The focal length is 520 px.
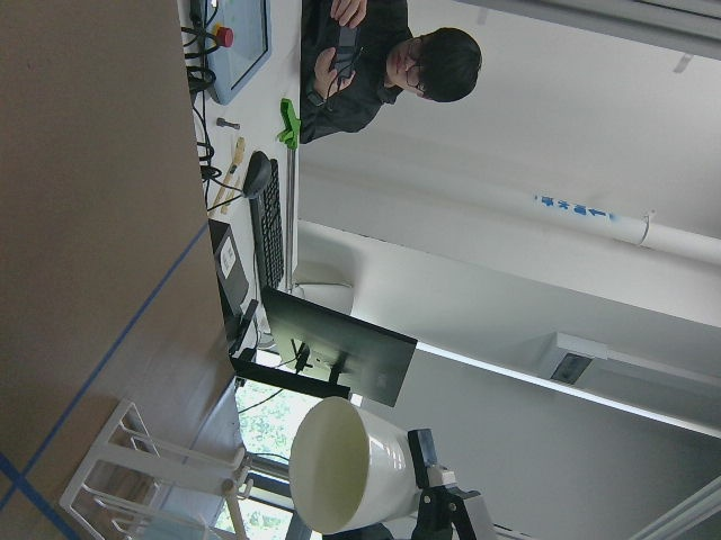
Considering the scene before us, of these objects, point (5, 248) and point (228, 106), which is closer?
point (5, 248)

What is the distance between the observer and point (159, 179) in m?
0.604

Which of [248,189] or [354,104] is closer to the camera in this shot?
[248,189]

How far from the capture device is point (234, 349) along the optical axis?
1.257 meters

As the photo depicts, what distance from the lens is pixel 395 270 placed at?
2510mm

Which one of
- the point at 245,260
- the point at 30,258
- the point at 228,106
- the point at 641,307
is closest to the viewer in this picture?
the point at 30,258

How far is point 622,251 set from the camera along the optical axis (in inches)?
97.22

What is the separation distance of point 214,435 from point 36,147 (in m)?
0.770

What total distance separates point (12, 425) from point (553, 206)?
234.3cm

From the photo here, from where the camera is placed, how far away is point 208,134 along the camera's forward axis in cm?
92.4

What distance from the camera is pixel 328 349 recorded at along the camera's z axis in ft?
3.746

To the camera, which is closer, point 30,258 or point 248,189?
point 30,258

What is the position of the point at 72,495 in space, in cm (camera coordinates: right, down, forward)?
(-31.9, 24.7, 57.7)

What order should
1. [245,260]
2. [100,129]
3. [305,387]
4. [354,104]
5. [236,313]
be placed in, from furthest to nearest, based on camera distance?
[354,104] → [245,260] → [305,387] → [236,313] → [100,129]

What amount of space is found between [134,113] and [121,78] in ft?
0.137

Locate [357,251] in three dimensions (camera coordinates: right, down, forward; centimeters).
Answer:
(-1.6, -10.3, 248.5)

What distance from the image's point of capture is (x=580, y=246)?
2471 mm

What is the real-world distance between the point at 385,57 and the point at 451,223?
3.701 ft

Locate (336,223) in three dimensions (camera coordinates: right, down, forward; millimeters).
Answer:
(-115, -232, 2437)

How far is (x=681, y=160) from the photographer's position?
2.482 m

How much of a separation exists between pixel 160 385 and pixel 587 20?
67.9 centimetres

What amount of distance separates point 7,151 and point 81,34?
0.388ft

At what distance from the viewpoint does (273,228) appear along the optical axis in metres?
1.379
